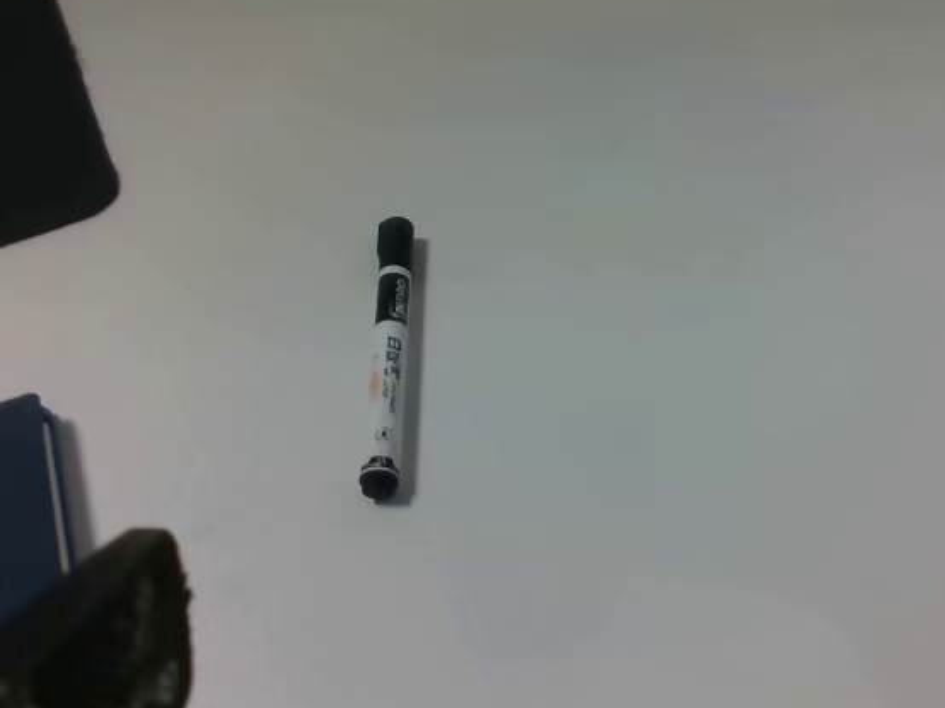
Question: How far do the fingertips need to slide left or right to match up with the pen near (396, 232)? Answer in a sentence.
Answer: The sideways correction needed to align the end effector with the pen near (396, 232) is 0.070 metres to the left.

